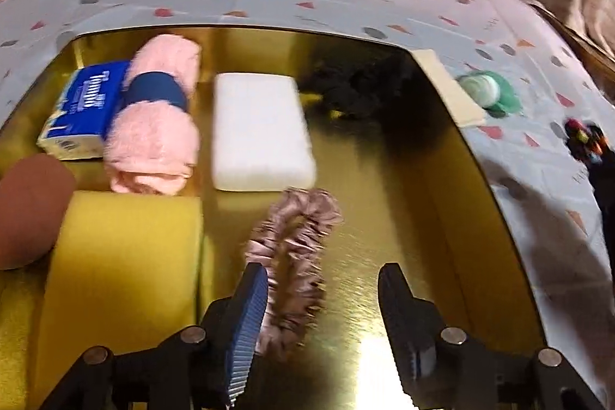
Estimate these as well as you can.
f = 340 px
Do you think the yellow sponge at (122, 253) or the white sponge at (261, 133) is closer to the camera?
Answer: The yellow sponge.
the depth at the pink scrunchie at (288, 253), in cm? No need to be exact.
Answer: Roughly 16 centimetres.
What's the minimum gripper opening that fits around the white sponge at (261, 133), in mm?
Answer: Roughly 58 millimetres.
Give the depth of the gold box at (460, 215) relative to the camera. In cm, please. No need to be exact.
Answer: Roughly 19 centimetres.
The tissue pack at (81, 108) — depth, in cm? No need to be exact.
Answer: Roughly 17 centimetres.
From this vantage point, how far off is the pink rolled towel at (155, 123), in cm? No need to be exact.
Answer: Roughly 16 centimetres.
